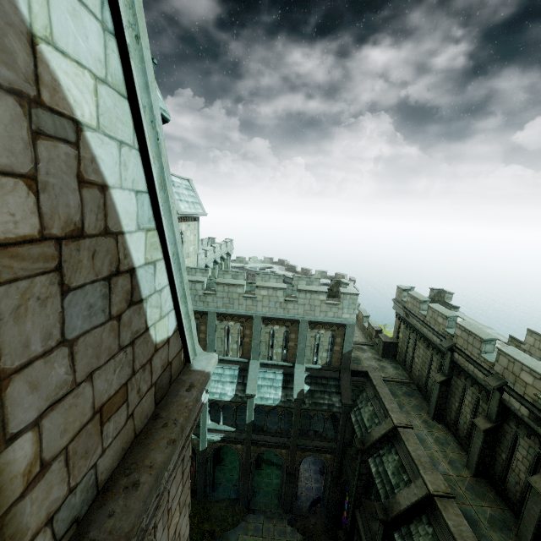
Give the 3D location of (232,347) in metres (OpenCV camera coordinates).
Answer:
(-2.71, 5.51, 19.47)

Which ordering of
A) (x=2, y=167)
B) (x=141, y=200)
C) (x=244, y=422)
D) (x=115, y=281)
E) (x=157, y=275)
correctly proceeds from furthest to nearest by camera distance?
(x=244, y=422), (x=157, y=275), (x=141, y=200), (x=115, y=281), (x=2, y=167)

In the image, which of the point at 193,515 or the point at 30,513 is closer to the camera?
the point at 30,513

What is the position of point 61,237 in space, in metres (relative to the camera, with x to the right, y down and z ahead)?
(-1.20, -0.19, 1.55)

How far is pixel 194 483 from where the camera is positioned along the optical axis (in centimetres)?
2066

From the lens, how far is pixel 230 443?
19219 mm

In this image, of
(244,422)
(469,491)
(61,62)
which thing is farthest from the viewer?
(244,422)

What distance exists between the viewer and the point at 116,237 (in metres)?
2.05

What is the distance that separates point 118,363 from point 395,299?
937 inches

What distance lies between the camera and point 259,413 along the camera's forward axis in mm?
22109

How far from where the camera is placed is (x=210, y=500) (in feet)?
66.3

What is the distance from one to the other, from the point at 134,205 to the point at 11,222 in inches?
41.8

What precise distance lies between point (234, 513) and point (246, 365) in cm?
1052

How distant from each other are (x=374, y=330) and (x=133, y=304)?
82.6ft

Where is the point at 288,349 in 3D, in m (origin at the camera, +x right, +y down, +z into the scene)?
(1.29, 5.63, 19.27)

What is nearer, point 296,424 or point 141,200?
point 141,200

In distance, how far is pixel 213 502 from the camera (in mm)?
20031

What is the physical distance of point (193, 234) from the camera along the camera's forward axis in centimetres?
2328

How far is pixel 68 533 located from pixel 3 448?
3.30 ft

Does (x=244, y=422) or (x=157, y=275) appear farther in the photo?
(x=244, y=422)

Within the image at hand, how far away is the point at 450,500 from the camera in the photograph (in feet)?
34.3

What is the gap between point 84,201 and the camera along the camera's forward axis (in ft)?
5.61

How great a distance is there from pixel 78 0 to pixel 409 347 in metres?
23.1
